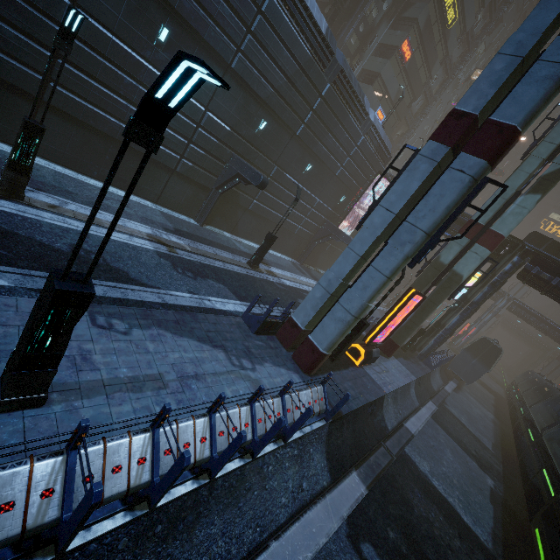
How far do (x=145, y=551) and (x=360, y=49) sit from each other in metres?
42.5

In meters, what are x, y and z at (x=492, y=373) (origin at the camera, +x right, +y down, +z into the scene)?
(47.84, 21.01, 63.12)

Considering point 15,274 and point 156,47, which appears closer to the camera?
point 15,274

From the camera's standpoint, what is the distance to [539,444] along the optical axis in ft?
56.7

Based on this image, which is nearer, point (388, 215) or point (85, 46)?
point (388, 215)

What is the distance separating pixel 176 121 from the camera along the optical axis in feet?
47.1

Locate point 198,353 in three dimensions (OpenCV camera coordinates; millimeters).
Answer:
(-2367, 2139, 8102)

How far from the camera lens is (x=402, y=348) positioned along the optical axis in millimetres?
23672

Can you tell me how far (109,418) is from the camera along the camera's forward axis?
5203 millimetres

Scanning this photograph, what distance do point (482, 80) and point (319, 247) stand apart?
20741mm

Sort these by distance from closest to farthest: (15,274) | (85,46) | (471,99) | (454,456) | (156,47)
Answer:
(15,274), (471,99), (85,46), (156,47), (454,456)

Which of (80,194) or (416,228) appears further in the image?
(80,194)

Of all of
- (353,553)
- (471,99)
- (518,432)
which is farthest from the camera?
(518,432)

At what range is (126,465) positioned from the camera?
14.0ft

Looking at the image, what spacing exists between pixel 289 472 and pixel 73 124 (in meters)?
16.0

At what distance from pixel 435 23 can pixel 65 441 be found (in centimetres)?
4725

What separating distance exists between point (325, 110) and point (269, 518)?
21503mm

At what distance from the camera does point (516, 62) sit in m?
8.16

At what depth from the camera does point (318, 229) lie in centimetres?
2692

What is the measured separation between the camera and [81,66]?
11.3 meters

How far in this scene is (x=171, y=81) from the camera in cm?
291

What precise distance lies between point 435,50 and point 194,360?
4539 cm

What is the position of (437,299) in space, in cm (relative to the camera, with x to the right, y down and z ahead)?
(1009, 126, 1789)
